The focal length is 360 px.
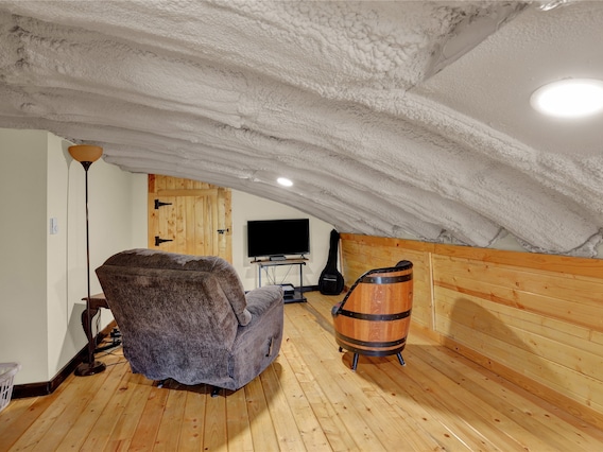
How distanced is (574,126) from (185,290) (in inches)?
82.7

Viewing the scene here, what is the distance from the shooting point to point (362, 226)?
4651 millimetres

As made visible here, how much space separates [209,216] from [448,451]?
478 centimetres

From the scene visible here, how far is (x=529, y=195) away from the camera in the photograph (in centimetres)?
200

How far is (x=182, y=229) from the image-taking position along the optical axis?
19.0 ft

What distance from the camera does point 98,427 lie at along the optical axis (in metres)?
2.17

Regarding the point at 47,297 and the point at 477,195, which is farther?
the point at 47,297

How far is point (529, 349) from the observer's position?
98.2 inches

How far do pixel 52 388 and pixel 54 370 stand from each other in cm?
13

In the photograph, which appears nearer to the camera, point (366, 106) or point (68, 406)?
point (366, 106)

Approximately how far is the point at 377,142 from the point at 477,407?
5.90 feet

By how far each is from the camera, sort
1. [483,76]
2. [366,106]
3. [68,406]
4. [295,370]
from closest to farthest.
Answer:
[483,76] < [366,106] < [68,406] < [295,370]

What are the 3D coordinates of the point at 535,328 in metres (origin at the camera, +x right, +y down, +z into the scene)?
(1.61, 0.71, 2.44)

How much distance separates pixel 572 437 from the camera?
194 centimetres

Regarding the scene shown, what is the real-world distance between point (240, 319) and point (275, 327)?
1.89 ft

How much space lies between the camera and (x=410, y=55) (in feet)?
4.09

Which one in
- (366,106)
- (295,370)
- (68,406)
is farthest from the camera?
(295,370)

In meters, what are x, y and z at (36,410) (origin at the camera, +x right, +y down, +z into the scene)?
(-1.77, 1.23, 2.38)

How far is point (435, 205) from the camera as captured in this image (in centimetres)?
269

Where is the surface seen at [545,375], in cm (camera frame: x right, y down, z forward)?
(164, 100, 238)

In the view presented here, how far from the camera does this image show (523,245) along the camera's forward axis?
248 centimetres

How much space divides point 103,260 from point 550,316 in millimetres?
4204

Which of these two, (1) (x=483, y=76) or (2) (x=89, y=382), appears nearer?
(1) (x=483, y=76)
